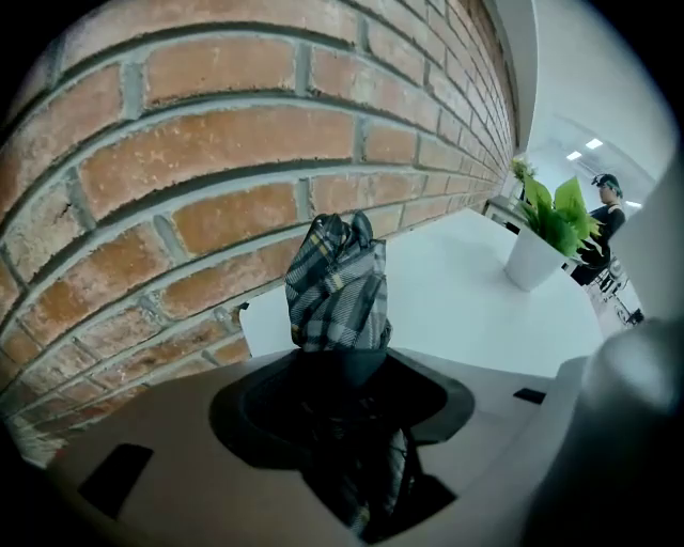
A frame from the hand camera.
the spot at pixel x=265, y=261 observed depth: 0.18 meters
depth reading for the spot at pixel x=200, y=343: 0.17 meters
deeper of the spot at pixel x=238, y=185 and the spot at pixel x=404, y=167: The spot at pixel x=404, y=167
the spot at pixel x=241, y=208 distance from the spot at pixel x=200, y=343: 0.19 meters
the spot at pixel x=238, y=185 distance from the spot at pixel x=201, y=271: 0.09 meters
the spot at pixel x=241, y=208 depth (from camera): 0.13 meters
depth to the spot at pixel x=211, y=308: 0.16 meters
